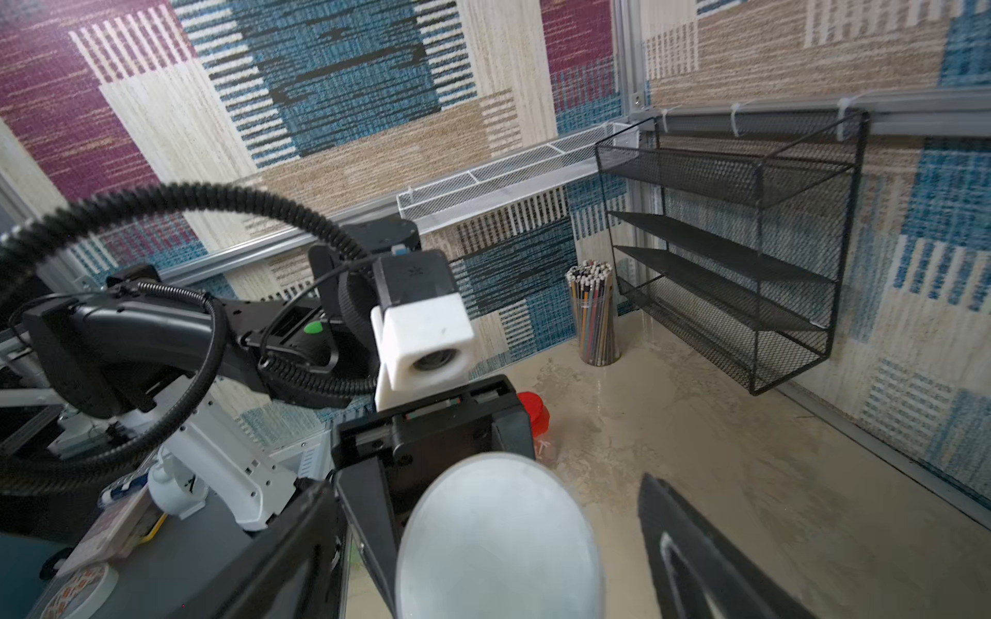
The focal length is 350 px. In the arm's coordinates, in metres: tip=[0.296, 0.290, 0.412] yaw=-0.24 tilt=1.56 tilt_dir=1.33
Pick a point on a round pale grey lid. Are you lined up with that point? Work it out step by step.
Round pale grey lid: at (497, 549)
Where the gripper would land if lowered straight down: (495, 515)
Error right in the image ~ -0.001 m
Error up in the image ~ -0.006 m
Image right, in the arm's axes = (cos(yaw), sin(yaw)) = (cos(-0.24), sin(-0.24)) = (0.971, -0.238)
Image up, in the arm's axes = (-sin(yaw), cos(yaw)) = (0.238, 0.971)
Move = error right * image right + error up * image up = -0.001 * (0.971, -0.238) + (-0.006) * (0.238, 0.971) = (-0.002, -0.006) m
New position = tip + move = (0.296, 0.290) + (-0.002, -0.006) = (0.294, 0.284) m
Length of the move = sqrt((-0.002)**2 + (-0.006)**2) = 0.006 m
Lined up (within 0.02 m)? 0.006 < 0.02, so yes
